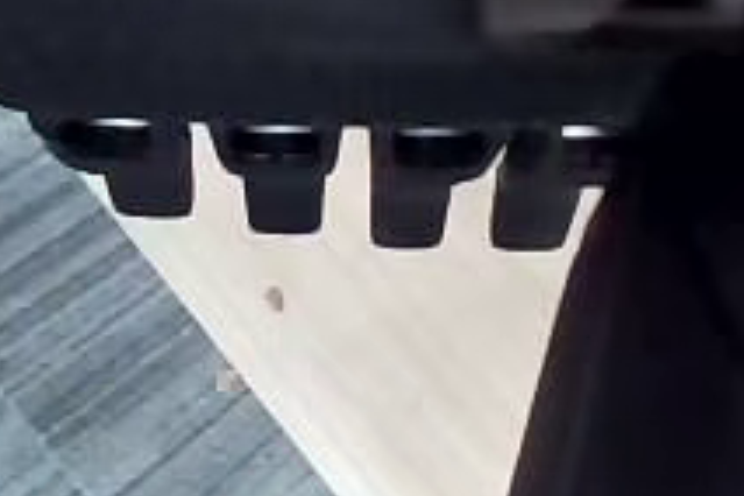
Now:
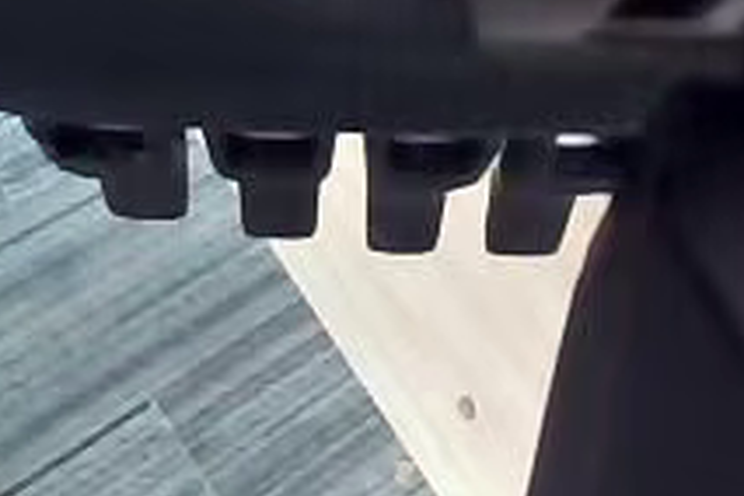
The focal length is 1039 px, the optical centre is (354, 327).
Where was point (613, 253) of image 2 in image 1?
on the gripper
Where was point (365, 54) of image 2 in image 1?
on the gripper
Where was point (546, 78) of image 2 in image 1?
on the gripper
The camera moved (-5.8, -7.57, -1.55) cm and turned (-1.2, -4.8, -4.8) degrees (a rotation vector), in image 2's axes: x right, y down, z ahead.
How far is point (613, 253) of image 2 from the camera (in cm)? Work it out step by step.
Same point in image 1: it moves with the camera, so can't triangulate
Estimated depth ≈ 6.2 cm
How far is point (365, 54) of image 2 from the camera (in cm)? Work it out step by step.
Same point in image 1: it moves with the camera, so can't triangulate
Estimated depth ≈ 6.2 cm
